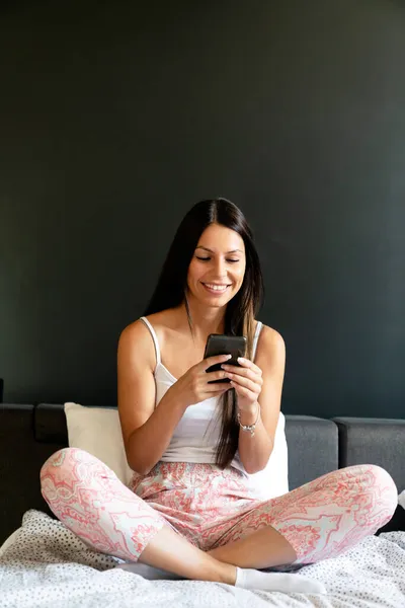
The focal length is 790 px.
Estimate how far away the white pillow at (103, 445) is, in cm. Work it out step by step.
Edges: (65, 404), (128, 485)
Real size ~ 33.2 cm
Apparent size = sqrt((128 - 65)**2 + (485 - 404)**2) = 103 px
Distance = focal length * real size / apparent size = 790 * 33.2 / 103 = 254.6 cm
